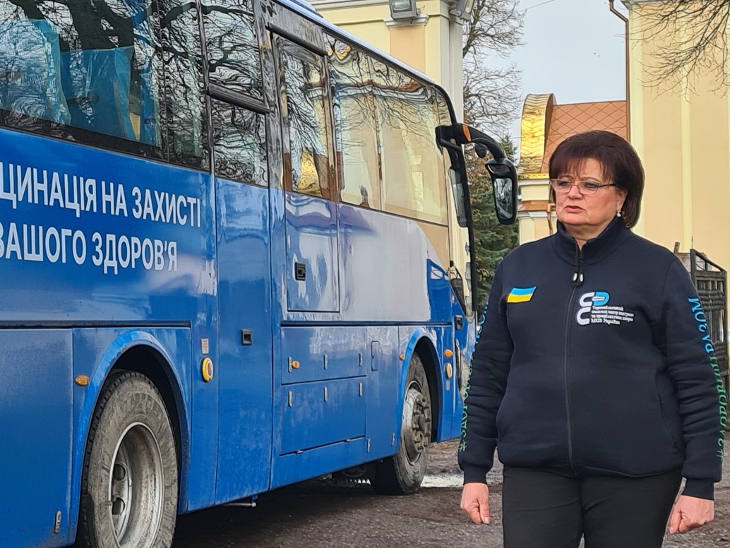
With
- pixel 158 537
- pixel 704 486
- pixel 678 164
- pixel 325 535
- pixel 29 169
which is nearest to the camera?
pixel 704 486

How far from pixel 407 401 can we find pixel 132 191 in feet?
16.2

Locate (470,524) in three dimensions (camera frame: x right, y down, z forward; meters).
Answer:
(0.67, 1.60, 9.81)

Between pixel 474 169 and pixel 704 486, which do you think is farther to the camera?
pixel 474 169

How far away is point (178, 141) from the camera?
7.31 m

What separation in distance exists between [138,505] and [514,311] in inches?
121

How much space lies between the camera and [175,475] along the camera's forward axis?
281 inches

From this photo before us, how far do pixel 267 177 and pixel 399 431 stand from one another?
3.17 meters

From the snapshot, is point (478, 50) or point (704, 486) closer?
point (704, 486)

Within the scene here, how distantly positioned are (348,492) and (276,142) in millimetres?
3841

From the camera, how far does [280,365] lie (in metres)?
8.53

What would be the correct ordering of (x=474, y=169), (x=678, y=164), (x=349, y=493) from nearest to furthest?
(x=349, y=493) < (x=678, y=164) < (x=474, y=169)

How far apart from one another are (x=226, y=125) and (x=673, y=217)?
27.9 meters

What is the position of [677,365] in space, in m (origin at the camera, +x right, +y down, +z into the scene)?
(0.86, 0.25, 4.30)

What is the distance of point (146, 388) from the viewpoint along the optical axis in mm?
6873

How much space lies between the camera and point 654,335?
4332 millimetres

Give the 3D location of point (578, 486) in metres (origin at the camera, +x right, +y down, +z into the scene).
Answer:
(0.59, 0.60, 4.32)

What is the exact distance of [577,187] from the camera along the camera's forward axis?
439 cm

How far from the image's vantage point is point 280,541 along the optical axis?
902 centimetres

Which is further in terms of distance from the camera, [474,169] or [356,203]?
[474,169]

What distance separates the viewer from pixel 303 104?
9.32 m

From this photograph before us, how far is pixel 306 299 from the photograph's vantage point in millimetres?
8942

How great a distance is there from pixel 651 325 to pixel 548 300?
0.29 m
